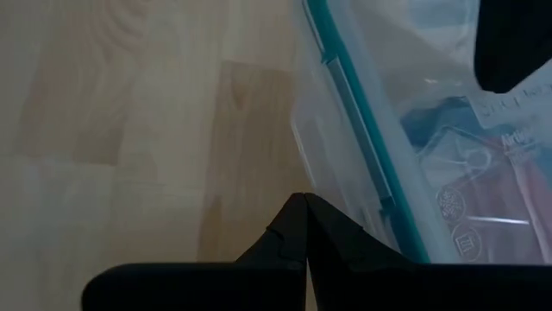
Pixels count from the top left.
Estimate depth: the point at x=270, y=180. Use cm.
Estimated at 15.5cm.

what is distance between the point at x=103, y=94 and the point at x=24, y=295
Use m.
Around 0.092m, point to point.

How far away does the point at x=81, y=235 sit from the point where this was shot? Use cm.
I'd say 12.5cm.

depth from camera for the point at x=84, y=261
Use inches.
The depth is 4.9in.

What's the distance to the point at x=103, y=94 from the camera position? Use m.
Close to 0.138m.

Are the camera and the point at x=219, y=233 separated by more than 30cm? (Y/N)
N

